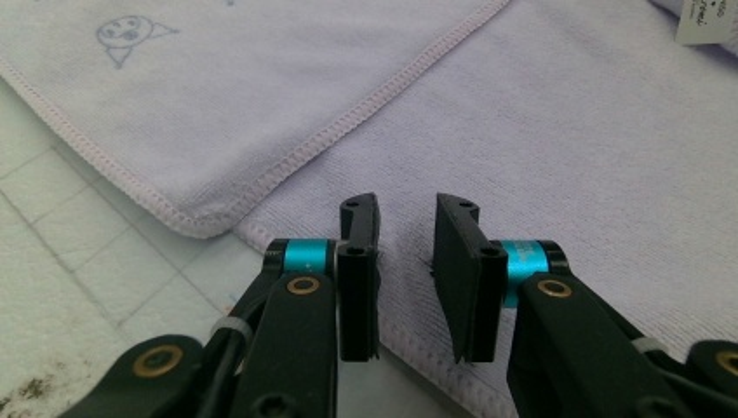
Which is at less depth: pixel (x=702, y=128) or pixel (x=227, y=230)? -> pixel (x=227, y=230)
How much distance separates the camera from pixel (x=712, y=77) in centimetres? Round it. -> 16
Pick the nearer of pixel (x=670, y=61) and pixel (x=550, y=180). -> pixel (x=550, y=180)
